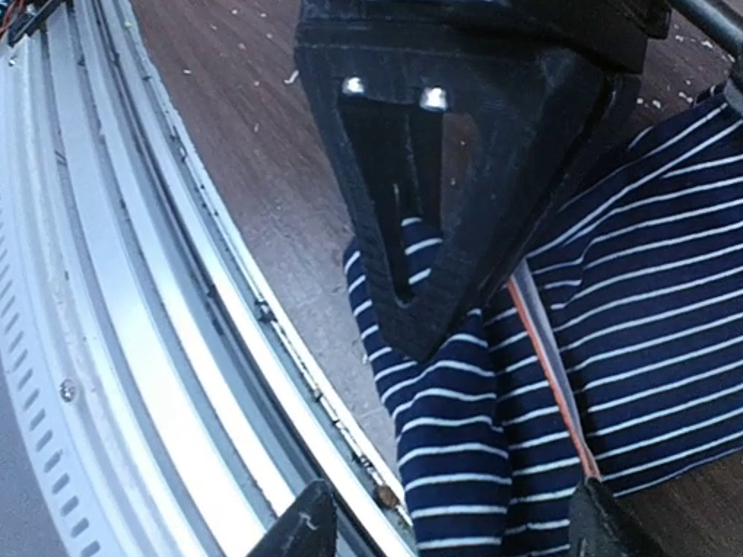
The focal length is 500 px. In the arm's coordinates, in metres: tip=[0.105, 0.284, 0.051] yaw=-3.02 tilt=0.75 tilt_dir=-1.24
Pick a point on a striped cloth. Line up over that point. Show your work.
Striped cloth: pixel (718, 298)
Spot straight below the gripper: (454, 503)
Offset right in the image ≈ 0.071 m
Offset up in the image ≈ 0.046 m
Image right, in the arm's axes = (cos(yaw), sin(yaw)) = (cos(-3.02), sin(-3.02)) = (-0.993, -0.121)
Image up, in the arm's axes = (-sin(yaw), cos(yaw)) = (0.121, -0.993)
Move = offset right · image right + offset up · image up = 0.071 · (-0.993, -0.121) + 0.046 · (0.121, -0.993) = (-0.065, -0.054) m
Goal = tip + move = (0.105, 0.284) + (-0.065, -0.054) = (0.040, 0.230) m
Length of the move = √((-0.065)² + (-0.054)²) = 0.085 m
Already lined up (within 0.02 m)? 0.085 ≥ 0.02, so no
